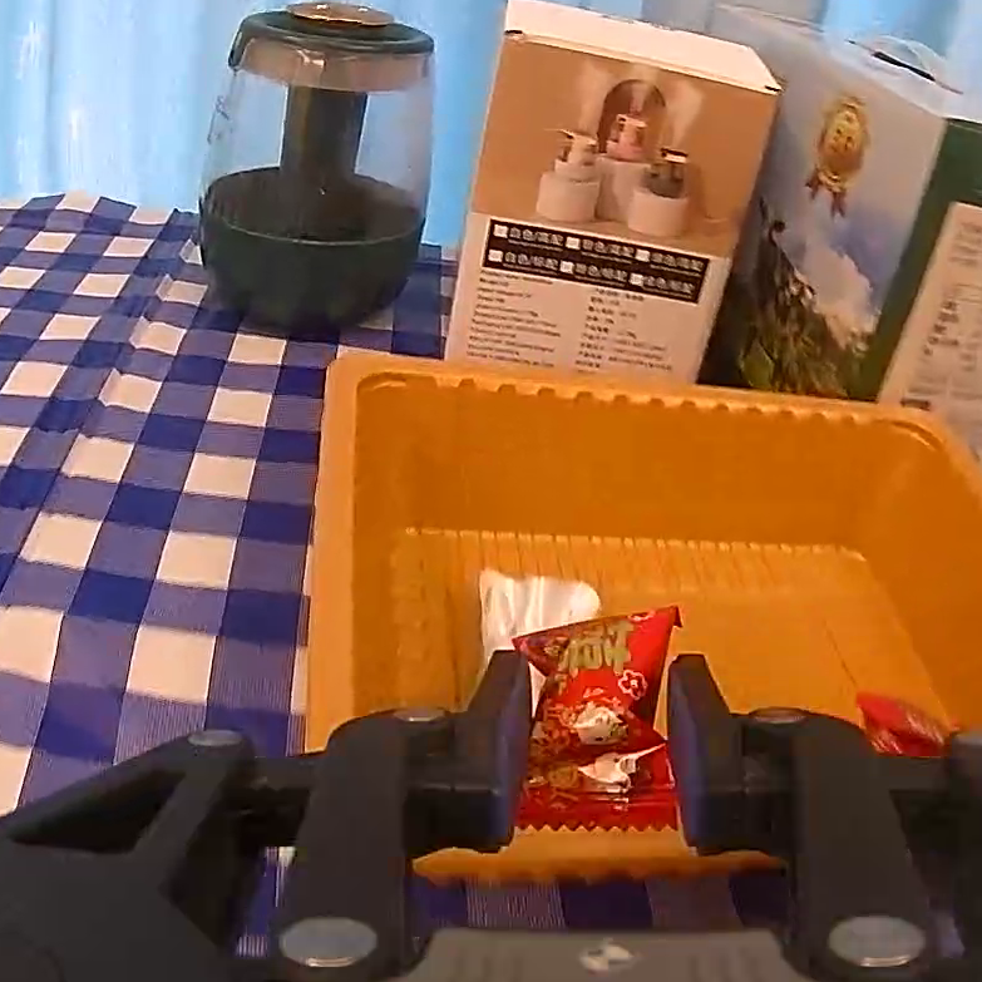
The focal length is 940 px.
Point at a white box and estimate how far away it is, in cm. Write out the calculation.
Position in the image: (617, 193)
Edge pixels: (476, 175), (739, 227)
Size in the image = √((739 − 476)² + (227 − 175)²) = 268 px
Actual size ≈ 13.1 cm
Depth = focal length × actual size ÷ size in the image = 940 × 13.1 ÷ 268 = 45.9 cm
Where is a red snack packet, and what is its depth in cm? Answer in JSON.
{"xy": [598, 701], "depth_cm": 14.0}
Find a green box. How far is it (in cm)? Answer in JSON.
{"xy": [931, 269], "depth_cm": 38.9}
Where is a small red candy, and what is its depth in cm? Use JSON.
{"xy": [899, 726], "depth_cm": 27.9}
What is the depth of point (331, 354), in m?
0.475
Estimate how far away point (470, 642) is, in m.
0.330
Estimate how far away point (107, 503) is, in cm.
34.0
